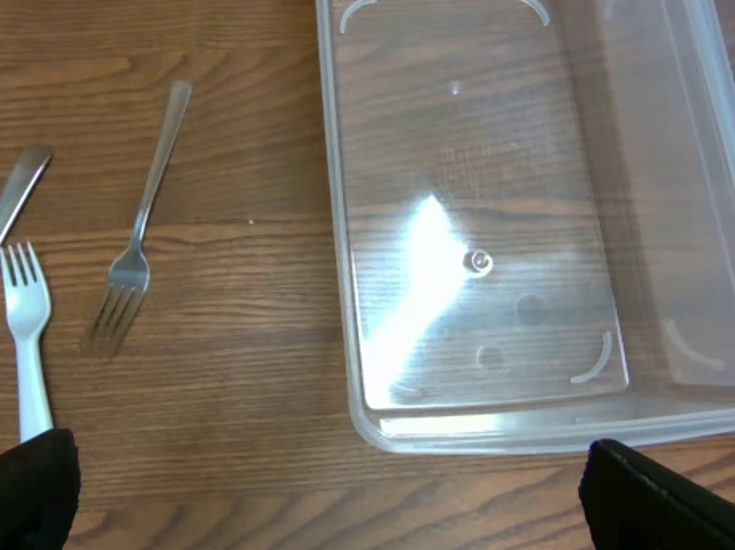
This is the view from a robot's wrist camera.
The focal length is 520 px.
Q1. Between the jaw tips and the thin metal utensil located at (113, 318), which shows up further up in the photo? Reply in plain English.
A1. In the photo, the thin metal utensil located at (113, 318) appears further up.

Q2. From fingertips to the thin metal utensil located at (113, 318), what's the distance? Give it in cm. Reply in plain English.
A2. The straight-line distance between the gripper tips and the thin metal utensil located at (113, 318) is 24.4cm.

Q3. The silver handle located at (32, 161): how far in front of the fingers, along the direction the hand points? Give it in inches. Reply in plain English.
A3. In the pointing direction, the distance still to close between the jaws and the silver handle located at (32, 161) is 9.8in.

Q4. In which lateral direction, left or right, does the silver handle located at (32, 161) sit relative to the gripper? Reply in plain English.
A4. The side of the gripper that the silver handle located at (32, 161) is on is the left.

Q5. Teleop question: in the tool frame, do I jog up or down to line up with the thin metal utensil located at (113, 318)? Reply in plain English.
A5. To aim directly at the thin metal utensil located at (113, 318), the end effector must shift, in its own frame, down.

